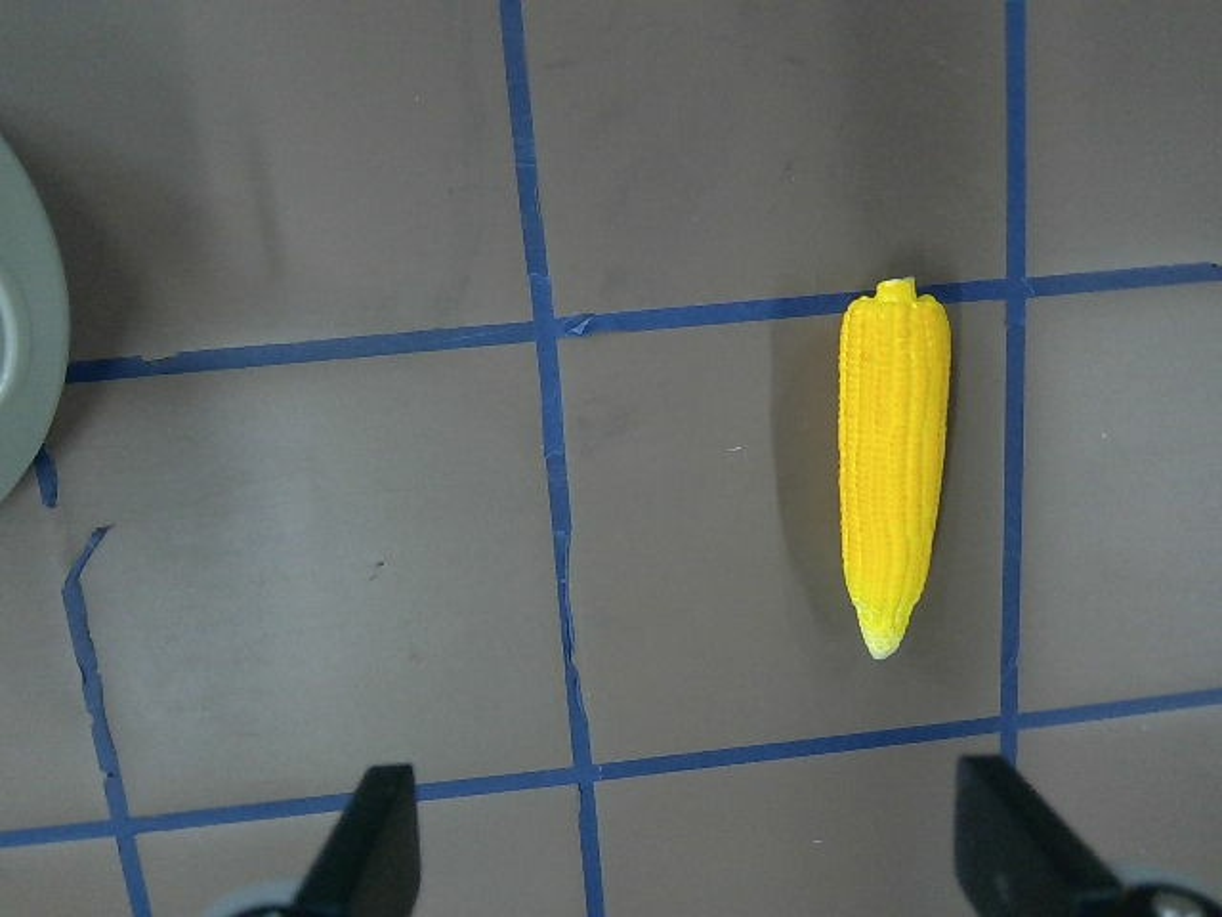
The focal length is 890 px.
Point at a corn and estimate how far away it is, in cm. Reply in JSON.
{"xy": [898, 329], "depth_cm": 40.2}
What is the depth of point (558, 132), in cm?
41.3
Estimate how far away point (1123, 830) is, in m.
0.52
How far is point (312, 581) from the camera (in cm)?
44.8
